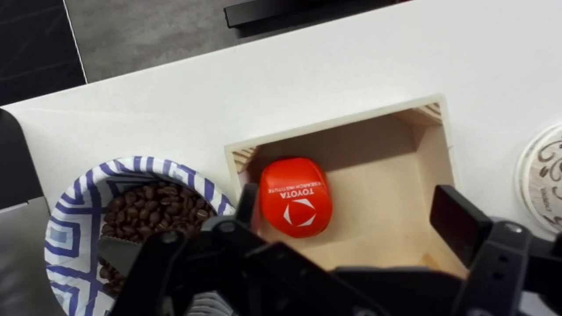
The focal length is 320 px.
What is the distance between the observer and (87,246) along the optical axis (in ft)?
0.831

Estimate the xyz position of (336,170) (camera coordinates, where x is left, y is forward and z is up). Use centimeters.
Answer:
(-4.2, 25.0, -0.9)

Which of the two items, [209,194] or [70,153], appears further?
[70,153]

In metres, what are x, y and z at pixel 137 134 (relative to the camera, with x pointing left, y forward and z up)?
(0.117, 0.259, 0.020)

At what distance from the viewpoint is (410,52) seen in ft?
0.786

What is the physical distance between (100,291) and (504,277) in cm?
27.4

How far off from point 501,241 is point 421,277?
33 mm

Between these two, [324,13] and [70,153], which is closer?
[70,153]

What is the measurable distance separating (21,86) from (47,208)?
122.4 cm

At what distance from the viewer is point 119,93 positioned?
0.256 m

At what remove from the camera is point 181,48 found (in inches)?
44.64

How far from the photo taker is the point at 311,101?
0.248 m

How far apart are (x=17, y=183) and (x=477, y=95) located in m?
0.359

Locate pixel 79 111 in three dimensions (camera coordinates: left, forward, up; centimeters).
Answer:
(16.4, 26.0, 3.8)

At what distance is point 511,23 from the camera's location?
0.765 feet

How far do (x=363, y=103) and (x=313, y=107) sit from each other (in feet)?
0.125

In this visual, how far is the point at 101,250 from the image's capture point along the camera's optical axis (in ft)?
0.739

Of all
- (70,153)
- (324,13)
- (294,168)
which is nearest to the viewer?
(294,168)

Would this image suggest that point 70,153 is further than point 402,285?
Yes

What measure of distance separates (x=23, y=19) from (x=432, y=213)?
1498 millimetres

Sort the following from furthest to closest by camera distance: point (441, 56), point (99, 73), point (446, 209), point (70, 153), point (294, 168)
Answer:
point (99, 73) > point (70, 153) > point (441, 56) > point (294, 168) > point (446, 209)

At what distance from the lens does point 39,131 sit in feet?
0.866

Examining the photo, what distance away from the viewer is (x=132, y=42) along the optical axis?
3.750ft
